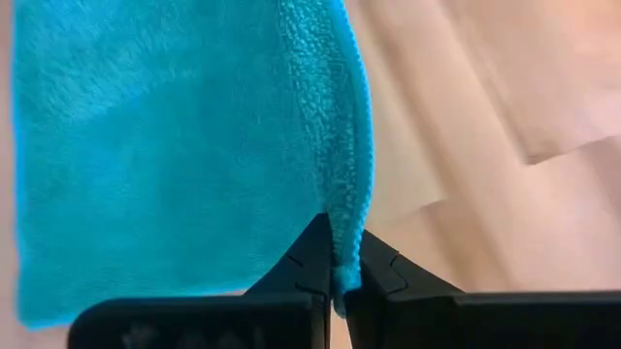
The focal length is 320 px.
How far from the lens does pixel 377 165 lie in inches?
6.89

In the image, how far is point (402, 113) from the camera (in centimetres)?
17.6

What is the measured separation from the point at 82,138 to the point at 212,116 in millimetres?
88

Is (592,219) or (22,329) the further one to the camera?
(22,329)

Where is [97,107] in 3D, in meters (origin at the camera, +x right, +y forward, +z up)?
(-0.136, 0.201, 0.043)

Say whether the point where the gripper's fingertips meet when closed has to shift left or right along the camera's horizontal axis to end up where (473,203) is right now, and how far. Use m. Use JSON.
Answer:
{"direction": "right", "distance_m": 0.075}

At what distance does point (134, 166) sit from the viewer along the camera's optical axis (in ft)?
0.641

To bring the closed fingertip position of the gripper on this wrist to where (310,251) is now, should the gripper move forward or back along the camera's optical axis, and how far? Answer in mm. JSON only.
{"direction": "back", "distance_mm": 34}

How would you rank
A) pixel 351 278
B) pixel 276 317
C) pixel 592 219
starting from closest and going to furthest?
pixel 276 317 < pixel 351 278 < pixel 592 219

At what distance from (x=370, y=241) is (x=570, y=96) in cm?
15.3

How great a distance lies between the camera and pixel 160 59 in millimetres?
197

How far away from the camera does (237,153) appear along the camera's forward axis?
0.185 metres

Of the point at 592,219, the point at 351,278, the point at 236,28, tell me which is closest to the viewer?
the point at 351,278

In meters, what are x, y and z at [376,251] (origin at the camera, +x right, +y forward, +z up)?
(0.016, 0.076, -0.019)

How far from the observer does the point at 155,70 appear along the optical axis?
0.646 ft

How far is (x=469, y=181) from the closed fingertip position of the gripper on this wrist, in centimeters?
9.3

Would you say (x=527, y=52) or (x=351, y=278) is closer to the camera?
(x=351, y=278)

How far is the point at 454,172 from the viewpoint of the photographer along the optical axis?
0.167 meters

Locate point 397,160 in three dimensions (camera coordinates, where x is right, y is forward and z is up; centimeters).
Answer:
(4.8, 17.3, 0.8)

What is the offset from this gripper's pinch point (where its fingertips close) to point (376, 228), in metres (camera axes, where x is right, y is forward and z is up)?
(0.026, 0.062, -0.011)

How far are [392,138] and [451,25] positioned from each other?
0.072m

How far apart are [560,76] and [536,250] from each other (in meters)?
0.091

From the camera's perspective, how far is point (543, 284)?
0.501 feet

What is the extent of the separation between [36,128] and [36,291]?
10.5 centimetres

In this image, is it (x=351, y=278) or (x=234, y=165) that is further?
(x=234, y=165)

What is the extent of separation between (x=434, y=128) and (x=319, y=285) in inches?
5.41

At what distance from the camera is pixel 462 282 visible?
0.160 m
